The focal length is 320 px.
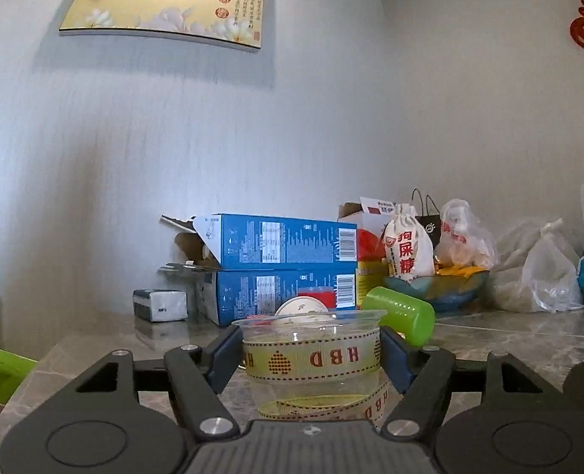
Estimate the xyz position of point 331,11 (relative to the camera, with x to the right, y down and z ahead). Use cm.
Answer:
(16.0, -103.0, 115.6)

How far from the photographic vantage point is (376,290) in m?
0.408

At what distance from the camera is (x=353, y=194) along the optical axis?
1.079 meters

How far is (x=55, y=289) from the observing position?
0.610 meters

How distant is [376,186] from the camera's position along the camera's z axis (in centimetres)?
113.1

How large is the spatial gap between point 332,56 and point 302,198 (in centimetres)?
63.2

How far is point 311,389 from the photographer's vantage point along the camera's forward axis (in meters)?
0.119

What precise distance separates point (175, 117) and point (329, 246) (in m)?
0.565

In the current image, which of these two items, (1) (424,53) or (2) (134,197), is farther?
(1) (424,53)

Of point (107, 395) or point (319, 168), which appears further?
point (319, 168)

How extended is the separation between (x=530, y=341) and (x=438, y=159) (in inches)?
38.28

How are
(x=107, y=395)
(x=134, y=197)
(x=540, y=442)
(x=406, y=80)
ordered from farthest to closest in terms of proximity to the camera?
(x=406, y=80) > (x=134, y=197) > (x=107, y=395) > (x=540, y=442)

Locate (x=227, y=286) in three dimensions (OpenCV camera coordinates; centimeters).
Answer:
(-11.8, 8.9, 56.7)

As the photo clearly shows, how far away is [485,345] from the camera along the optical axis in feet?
1.033

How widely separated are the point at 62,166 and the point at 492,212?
51.47 inches

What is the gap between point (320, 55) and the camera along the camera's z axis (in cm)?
108.5

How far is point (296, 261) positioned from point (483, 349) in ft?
1.317

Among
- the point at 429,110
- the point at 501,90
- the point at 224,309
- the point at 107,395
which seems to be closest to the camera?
the point at 107,395

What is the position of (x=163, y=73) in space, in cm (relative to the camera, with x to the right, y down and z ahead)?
(-38.6, -49.4, 80.1)

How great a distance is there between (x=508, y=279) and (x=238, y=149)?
0.777m

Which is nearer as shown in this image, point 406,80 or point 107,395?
point 107,395

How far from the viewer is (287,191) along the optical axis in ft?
3.149

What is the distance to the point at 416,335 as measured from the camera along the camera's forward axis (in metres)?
0.343
